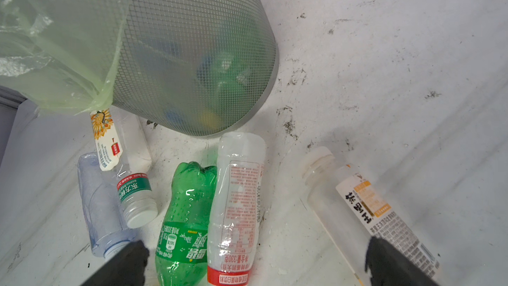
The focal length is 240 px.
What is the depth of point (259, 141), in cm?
26.9
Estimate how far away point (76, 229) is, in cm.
40.8
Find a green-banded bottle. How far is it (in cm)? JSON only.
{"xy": [134, 190], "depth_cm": 32.3}
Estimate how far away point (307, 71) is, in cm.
32.4
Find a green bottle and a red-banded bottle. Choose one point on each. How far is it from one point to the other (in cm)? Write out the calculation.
Green bottle: at (185, 227), depth ≈ 25.8 cm
Red-banded bottle: at (237, 212), depth ≈ 24.1 cm
Offset in the image plane ≈ 6.1 cm
Depth offset = 25.8 - 24.1 = 1.7 cm
Straight-line distance = √(offset in the image plane² + depth offset²) = √(6.1² + 1.7²) = 6.3 cm
